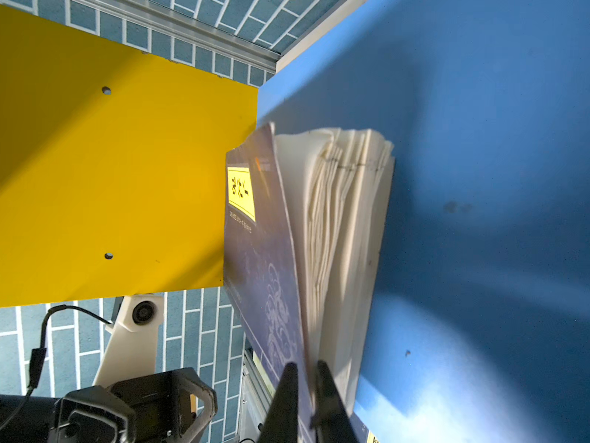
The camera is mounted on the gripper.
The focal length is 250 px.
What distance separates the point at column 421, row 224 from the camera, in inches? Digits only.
4.0
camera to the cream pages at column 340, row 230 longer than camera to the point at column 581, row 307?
yep
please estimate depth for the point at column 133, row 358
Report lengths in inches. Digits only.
9.0
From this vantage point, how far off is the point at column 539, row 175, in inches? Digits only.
2.7
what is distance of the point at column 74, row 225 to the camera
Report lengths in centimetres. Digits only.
20.9
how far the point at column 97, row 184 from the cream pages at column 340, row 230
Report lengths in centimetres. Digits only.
21.6
